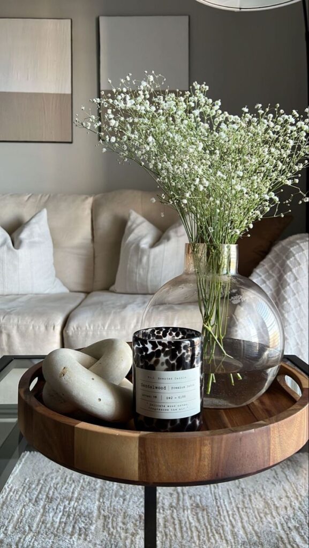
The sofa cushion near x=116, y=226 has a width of 1.9 feet.
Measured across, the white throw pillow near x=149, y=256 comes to 1.4 feet.
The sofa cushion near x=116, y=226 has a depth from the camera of 12.4 feet.
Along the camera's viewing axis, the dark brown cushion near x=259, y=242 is 11.8 feet out.
